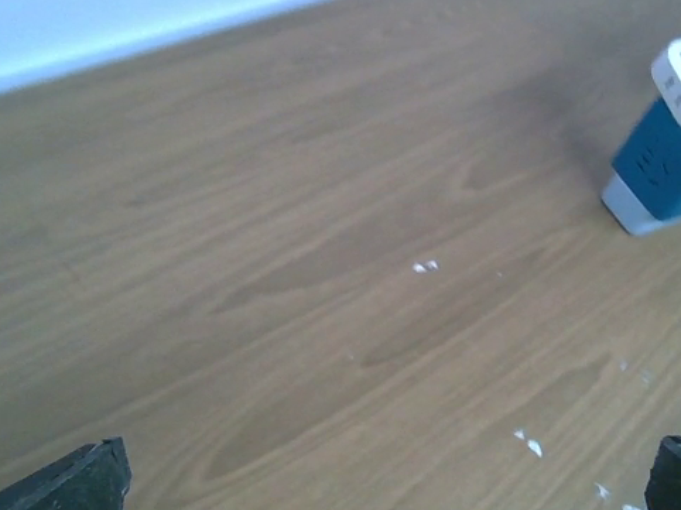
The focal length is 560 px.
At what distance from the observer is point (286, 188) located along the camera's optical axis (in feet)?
1.20

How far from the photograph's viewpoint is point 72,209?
337 mm

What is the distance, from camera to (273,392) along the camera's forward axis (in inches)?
11.28

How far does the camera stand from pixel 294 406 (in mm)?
284

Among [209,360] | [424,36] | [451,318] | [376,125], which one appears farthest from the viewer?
[424,36]

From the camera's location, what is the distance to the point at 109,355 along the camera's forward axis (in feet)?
0.94

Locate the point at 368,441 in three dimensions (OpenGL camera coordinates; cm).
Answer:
(1.4, -9.5, -27.7)

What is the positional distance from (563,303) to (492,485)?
12.9cm

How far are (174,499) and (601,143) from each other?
398mm

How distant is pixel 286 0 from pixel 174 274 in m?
0.29

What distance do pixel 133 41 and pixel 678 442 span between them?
0.46 meters

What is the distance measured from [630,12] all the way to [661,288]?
36.2 centimetres

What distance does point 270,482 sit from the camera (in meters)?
0.26

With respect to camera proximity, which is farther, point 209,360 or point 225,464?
point 209,360

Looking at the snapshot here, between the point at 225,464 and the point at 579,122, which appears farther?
the point at 579,122

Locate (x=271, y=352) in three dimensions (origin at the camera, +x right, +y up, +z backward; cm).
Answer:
(-3.6, -5.2, -30.0)

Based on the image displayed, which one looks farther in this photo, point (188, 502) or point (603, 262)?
point (603, 262)

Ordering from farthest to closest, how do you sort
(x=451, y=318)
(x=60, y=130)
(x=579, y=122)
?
1. (x=579, y=122)
2. (x=60, y=130)
3. (x=451, y=318)

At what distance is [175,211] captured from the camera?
34.5cm

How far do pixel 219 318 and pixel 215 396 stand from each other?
44 millimetres

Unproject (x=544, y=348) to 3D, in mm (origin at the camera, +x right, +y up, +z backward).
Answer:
(122, -56, -321)

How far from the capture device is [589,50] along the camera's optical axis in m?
0.52

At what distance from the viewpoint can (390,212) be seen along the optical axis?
0.37 meters
